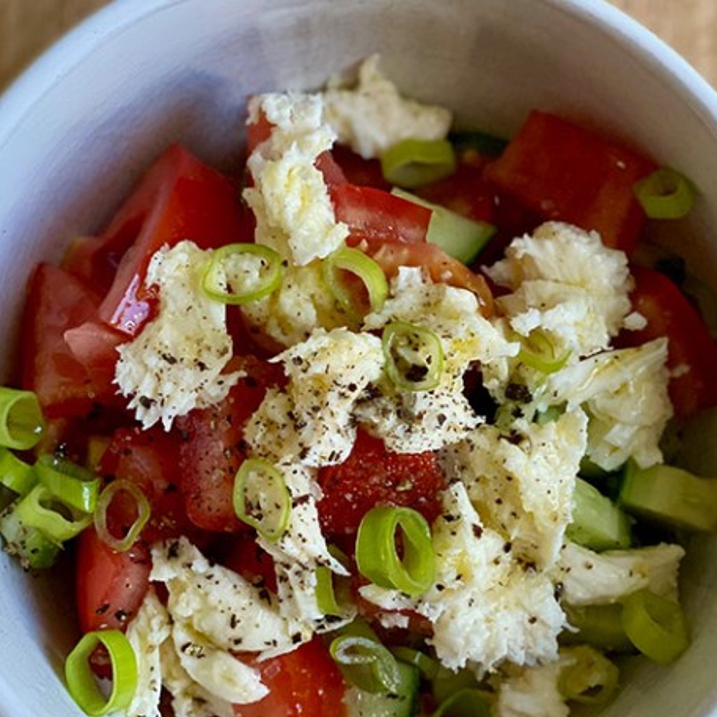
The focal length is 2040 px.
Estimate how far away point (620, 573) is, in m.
0.347
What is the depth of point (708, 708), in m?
0.324
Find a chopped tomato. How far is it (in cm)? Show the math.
Position in the image: (159, 225)
Edge pixels: (99, 318), (214, 170)
Apparent size = sqrt((214 - 99)^2 + (318 - 170)^2) = 187 px
Real size: about 3.2 cm
Distance = focal length * real size / apparent size = 2040 * 3.2 / 187 = 34.9 cm
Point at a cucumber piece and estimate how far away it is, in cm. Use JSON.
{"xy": [673, 497], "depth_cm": 35.3}
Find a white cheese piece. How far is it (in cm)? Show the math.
Position in the image: (480, 596)
Edge pixels: (433, 527), (533, 664)
Apparent size = sqrt((533 - 433)^2 + (664 - 527)^2) = 170 px
Real size: about 2.8 cm
Distance = focal length * real size / apparent size = 2040 * 2.8 / 170 = 33.6 cm
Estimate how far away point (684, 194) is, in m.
0.350
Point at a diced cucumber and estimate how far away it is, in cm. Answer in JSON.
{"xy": [379, 716], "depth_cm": 35.0}
